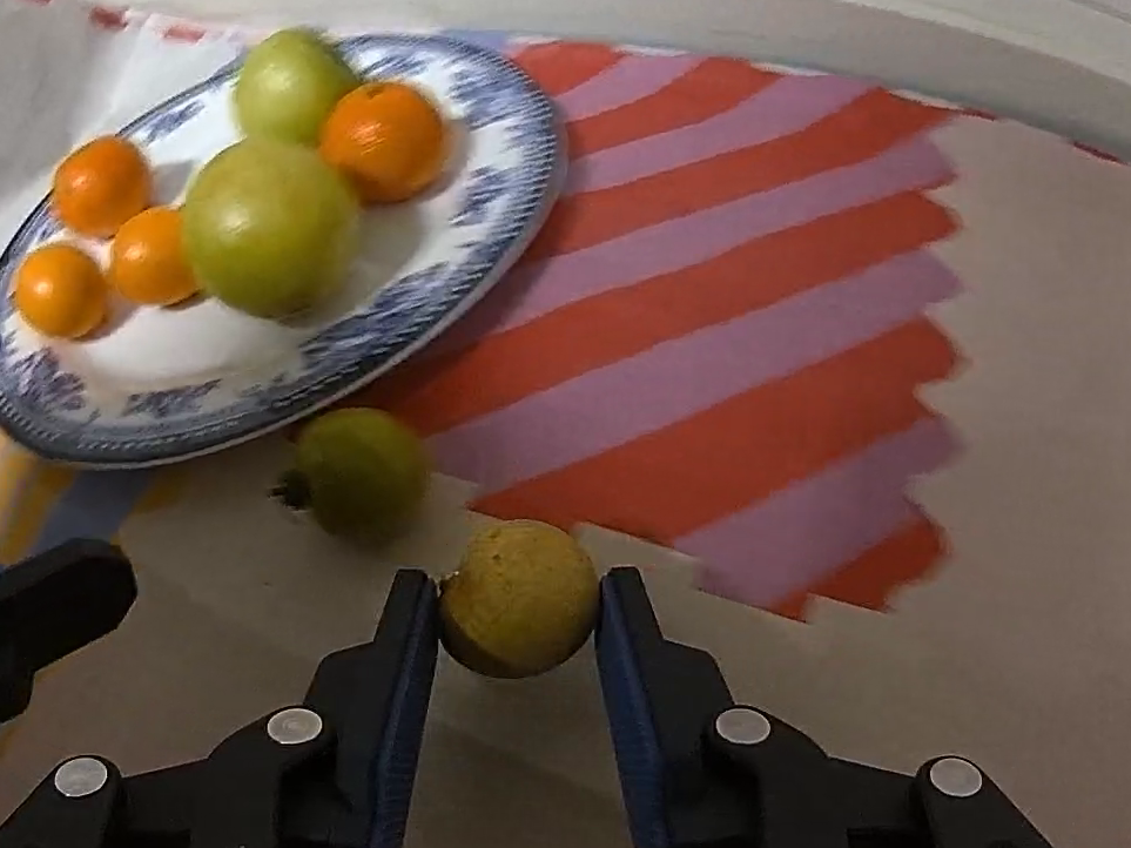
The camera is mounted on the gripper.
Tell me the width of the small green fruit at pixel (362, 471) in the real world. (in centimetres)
2.9
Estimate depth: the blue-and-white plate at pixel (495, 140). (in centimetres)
22.4
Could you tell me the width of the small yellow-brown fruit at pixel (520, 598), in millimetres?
25
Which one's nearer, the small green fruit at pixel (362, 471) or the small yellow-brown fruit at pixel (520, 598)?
small yellow-brown fruit
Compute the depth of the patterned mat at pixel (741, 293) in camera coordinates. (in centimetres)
18.3
